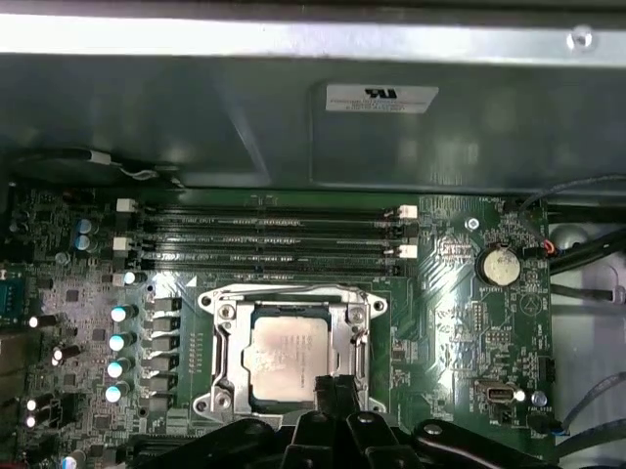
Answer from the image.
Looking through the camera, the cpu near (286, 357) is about 8.0 in away.
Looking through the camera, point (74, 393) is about 8.2 in away.
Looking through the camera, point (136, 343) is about 8.3 in away.
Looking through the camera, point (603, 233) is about 9.2 in away.
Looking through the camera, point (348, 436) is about 4.2 in away.
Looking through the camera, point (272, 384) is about 8.0 in away.
